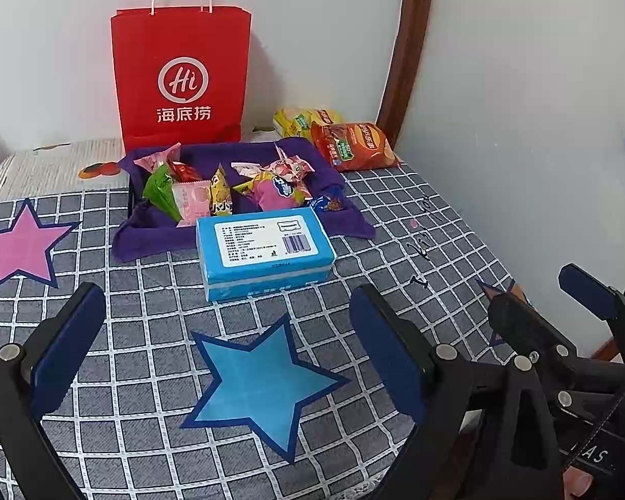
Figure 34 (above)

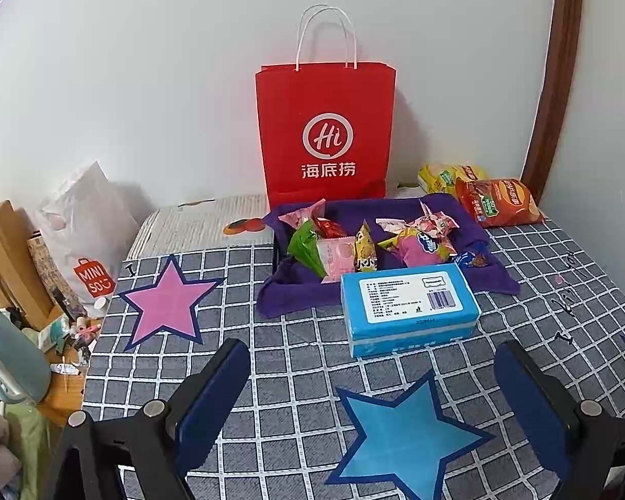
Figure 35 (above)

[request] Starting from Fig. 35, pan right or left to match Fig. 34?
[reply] right
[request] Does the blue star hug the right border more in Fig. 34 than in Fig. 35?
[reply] no
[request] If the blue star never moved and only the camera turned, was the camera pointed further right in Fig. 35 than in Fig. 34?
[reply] no
